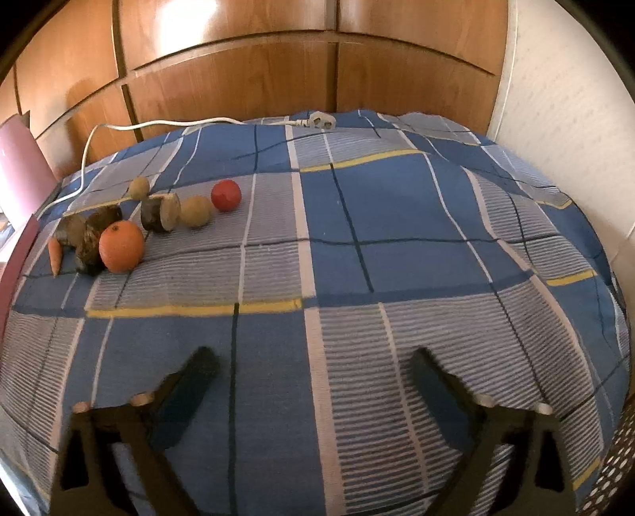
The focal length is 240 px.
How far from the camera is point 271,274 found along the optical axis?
147 millimetres

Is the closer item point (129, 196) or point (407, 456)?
point (407, 456)

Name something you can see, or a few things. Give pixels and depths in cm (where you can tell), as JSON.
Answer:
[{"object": "red tomato", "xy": [226, 195], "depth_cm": 17.8}, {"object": "carrot", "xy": [55, 254]}]

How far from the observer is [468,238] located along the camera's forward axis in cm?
17.0

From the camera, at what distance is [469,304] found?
132mm

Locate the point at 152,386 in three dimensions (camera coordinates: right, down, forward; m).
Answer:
(-0.084, 0.057, 0.099)

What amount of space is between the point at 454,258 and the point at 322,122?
0.249 meters

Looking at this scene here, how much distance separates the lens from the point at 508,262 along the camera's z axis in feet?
0.503

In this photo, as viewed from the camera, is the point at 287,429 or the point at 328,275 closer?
the point at 287,429

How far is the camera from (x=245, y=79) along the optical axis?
308 millimetres

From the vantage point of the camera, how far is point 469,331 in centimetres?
12.0

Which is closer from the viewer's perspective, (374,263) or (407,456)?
(407,456)

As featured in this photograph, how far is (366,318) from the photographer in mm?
127

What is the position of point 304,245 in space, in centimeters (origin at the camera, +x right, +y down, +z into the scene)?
(-0.5, -2.2, 16.2)

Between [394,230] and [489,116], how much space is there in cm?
53.2

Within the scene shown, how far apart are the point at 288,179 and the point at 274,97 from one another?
26.4cm

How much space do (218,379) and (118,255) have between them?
0.115 m

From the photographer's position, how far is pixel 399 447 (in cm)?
8.4
